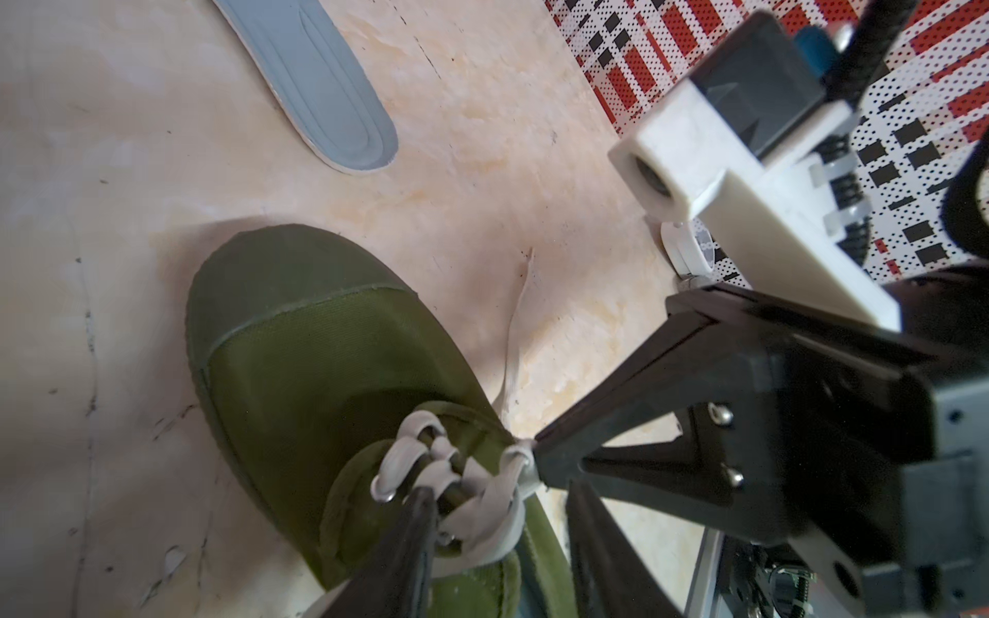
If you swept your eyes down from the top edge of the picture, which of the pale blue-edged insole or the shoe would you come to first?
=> The pale blue-edged insole
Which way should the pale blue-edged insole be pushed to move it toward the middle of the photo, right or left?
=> Right
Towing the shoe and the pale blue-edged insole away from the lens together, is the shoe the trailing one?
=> Yes
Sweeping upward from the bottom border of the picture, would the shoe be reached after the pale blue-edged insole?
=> No
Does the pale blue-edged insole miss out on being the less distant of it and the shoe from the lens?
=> Yes
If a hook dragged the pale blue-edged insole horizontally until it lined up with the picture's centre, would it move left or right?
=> Right
